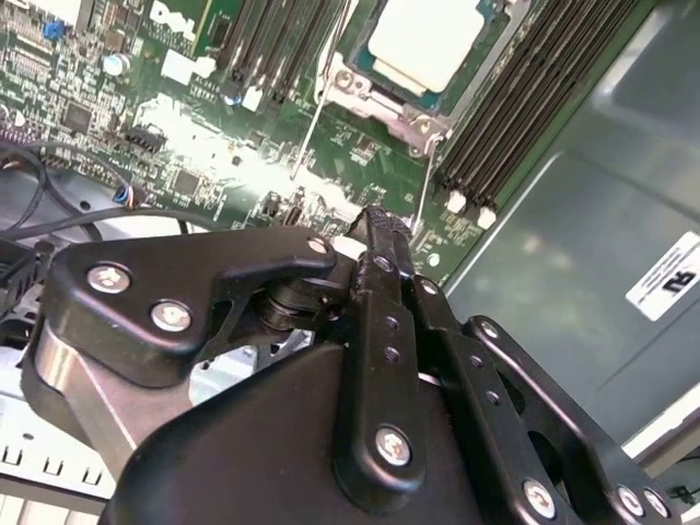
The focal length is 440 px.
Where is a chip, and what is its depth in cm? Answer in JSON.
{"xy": [77, 119], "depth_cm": 21.3}
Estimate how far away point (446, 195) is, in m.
0.226
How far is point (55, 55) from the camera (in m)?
0.199
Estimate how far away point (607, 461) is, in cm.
8.8
